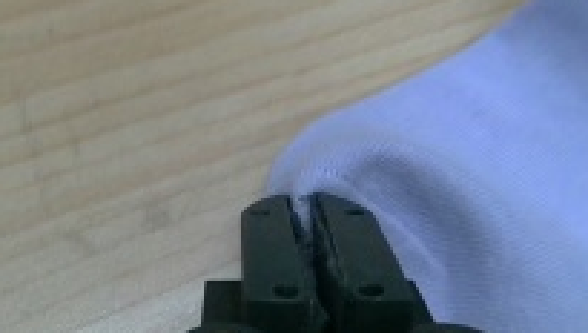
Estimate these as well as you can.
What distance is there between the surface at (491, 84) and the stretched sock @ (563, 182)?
approximately 2.8 cm
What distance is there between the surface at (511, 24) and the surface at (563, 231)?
approximately 6.1 cm
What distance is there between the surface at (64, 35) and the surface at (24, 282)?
approximately 6.0 cm
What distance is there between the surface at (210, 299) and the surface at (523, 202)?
approximately 6.4 cm
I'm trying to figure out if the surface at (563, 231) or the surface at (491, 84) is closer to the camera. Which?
the surface at (563, 231)
